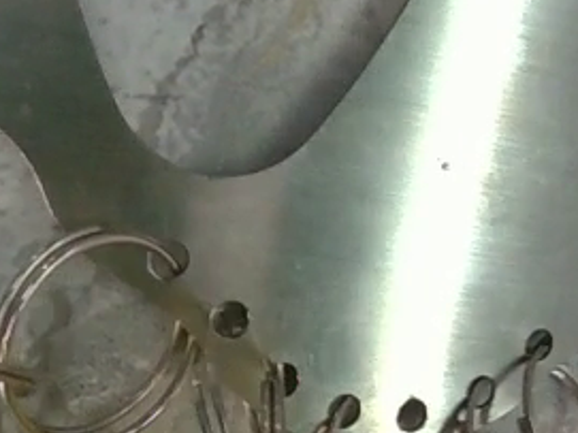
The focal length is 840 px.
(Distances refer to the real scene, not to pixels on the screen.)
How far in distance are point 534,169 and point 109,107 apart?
5.4cm

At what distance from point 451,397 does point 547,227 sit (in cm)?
2.5

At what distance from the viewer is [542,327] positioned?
4.31 inches

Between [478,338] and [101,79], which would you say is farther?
[478,338]

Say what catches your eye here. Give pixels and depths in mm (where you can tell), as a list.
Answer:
- shiny plate [536, 107]: 105 mm
- keyring [242, 429]

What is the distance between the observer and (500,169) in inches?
4.10

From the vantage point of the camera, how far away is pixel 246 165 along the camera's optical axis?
0.093 metres

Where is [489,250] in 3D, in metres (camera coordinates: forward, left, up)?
(0.105, -0.025, -0.004)

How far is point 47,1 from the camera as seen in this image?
83mm

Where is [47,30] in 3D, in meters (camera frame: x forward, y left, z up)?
(0.083, 0.024, 0.019)

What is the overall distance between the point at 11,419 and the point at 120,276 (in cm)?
1.9

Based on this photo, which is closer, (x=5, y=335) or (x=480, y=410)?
(x=5, y=335)

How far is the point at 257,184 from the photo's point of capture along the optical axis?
0.093 metres

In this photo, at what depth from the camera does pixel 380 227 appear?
0.325ft

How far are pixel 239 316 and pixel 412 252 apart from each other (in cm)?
2.3

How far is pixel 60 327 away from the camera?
0.288 ft

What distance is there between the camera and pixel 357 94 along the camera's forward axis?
3.78 inches
